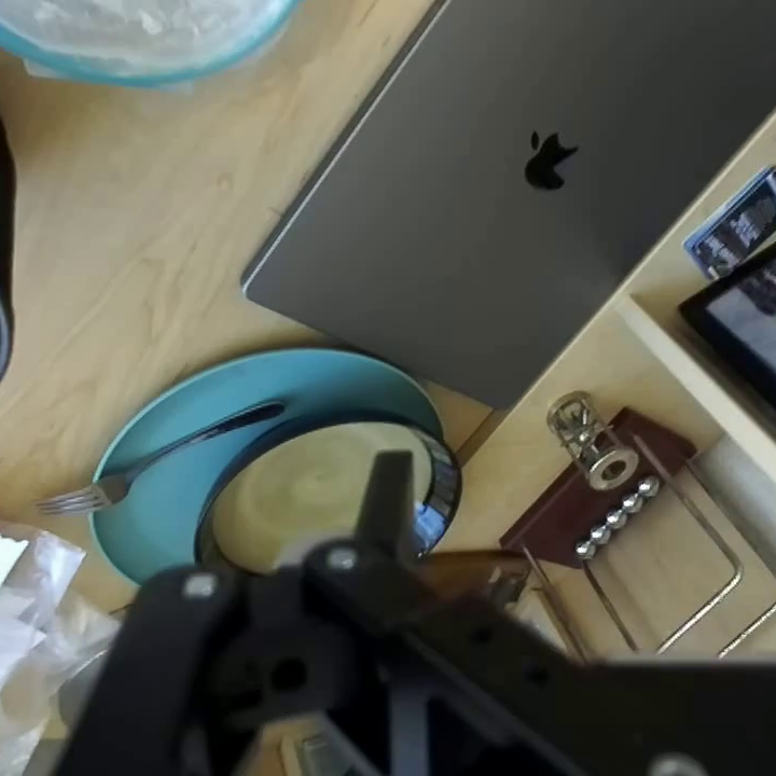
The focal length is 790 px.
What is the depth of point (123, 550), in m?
0.58
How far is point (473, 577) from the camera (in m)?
0.75
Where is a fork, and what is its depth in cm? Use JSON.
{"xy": [104, 494], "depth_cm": 52.5}
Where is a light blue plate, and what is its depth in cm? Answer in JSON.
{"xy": [328, 380], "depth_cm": 56.3}
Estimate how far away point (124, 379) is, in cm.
50.0
